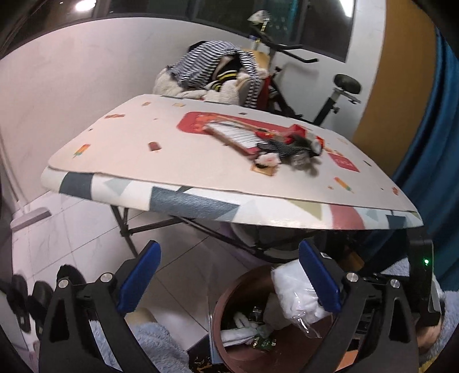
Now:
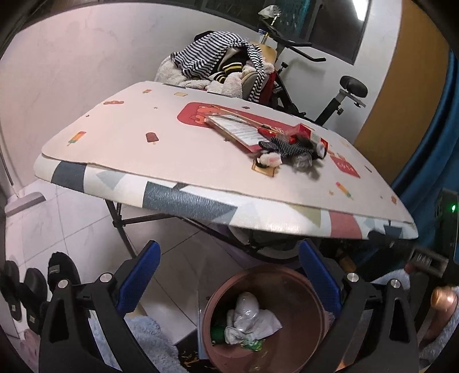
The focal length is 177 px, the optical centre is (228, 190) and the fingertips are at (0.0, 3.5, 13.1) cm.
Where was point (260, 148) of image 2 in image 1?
[258, 149]
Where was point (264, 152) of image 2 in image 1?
[262, 153]
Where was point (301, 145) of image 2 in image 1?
[298, 144]
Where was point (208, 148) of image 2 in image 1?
[208, 153]
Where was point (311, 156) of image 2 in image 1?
[309, 154]
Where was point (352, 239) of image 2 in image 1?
[355, 230]
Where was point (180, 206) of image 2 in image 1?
[185, 207]
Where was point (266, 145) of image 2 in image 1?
[263, 146]
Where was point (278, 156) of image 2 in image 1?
[276, 156]
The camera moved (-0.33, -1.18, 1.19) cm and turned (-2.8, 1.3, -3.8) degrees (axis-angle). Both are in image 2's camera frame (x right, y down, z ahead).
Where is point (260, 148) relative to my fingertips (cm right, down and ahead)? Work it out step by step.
Same point in image 1: (258, 149)
Lens distortion: small
Corrected for the turn = (258, 149) rotated by (2.8, -1.3, 3.8) degrees = (257, 142)
Parallax in y = 142 − 148 = -6 px, too small to triangulate
Depth by eye ≈ 31.2 cm
Right of the camera ≈ 5.9 cm
Down from the camera ≈ -7.8 cm
From the fingertips = (right, down, depth) − fingertips = (5.9, -7.8, 31.2) − (0.0, 3.5, 13.1) = (5.9, -11.3, 18.1) cm
Between the fingers? no
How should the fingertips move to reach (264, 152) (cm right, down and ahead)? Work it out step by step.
Same point in image 1: (262, 153)
Lens distortion: small
Corrected for the turn = (262, 153) rotated by (2.8, -1.3, 3.8) degrees = (261, 146)
Parallax in y = 146 − 152 = -6 px, too small to triangulate
Depth by eye ≈ 31.0 cm
Right of the camera ≈ 6.5 cm
Down from the camera ≈ -7.0 cm
From the fingertips = (right, down, depth) − fingertips = (6.5, -7.0, 31.0) − (0.0, 3.5, 13.1) = (6.5, -10.5, 17.9) cm
Between the fingers? no
